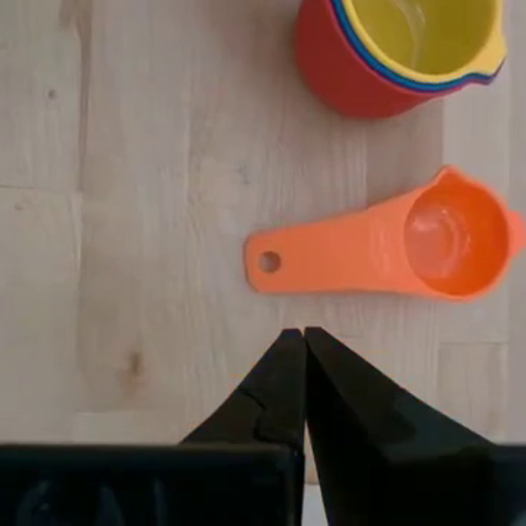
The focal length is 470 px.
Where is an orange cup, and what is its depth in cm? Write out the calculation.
Location: (390, 249)
Edge pixels: (252, 233), (525, 233)
Span in pixels = 525 - 252 = 273 px
Actual span ≈ 13.5 cm
Distance from the camera = focal length × actual span / span in pixels = 470 × 13.5 / 273 = 23.2 cm
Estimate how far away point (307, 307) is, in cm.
23.7
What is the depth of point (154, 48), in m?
0.219
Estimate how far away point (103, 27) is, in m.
0.213
